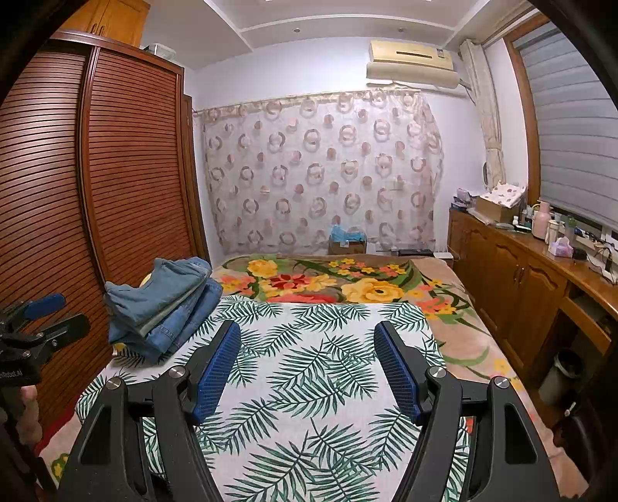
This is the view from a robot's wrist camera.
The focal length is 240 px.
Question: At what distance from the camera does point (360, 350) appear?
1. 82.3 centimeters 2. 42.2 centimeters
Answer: 2.

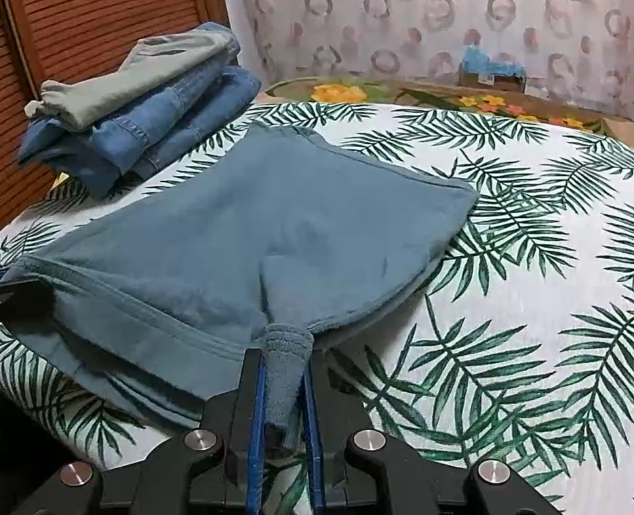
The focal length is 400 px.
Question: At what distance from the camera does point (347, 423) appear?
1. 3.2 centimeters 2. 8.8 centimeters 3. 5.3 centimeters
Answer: 2.

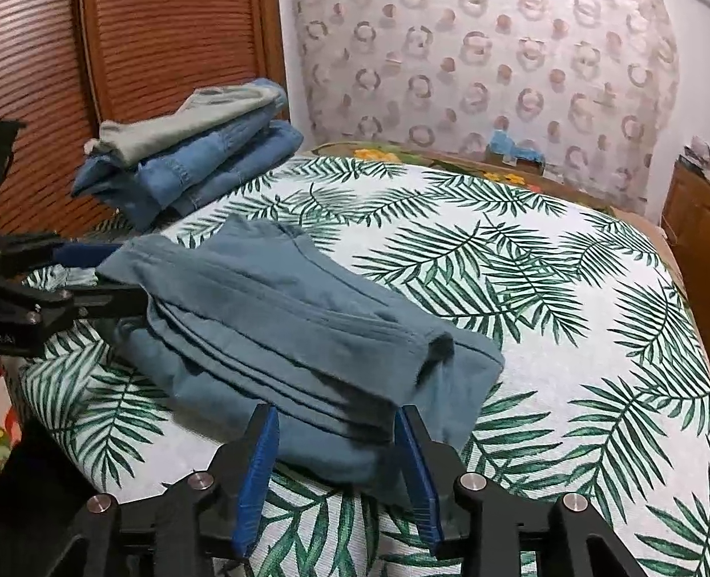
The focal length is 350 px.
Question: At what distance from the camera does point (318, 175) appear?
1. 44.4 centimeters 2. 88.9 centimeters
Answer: 1.

